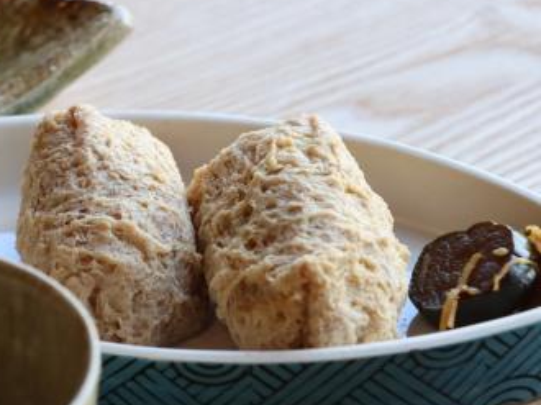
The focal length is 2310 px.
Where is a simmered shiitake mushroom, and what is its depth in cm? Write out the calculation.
Location: (474, 276)
Edge pixels: (412, 299), (535, 253)
Size in pixels = √((535 - 412)² + (299 - 253)²) = 131 px
True size ≈ 3.3 cm
Depth = focal length × true size / size in pixels = 2310 × 3.3 / 131 = 58.2 cm
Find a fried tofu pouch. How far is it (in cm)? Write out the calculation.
Location: (113, 227)
Edge pixels: (53, 113), (174, 341)
Size in pixels = √((174 - 53)² + (341 - 113)²) = 258 px
True size ≈ 6.6 cm
Depth = focal length × true size / size in pixels = 2310 × 6.6 / 258 = 59.1 cm
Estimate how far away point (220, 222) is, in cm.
58.9
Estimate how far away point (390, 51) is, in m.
0.785
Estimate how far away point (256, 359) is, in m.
0.551
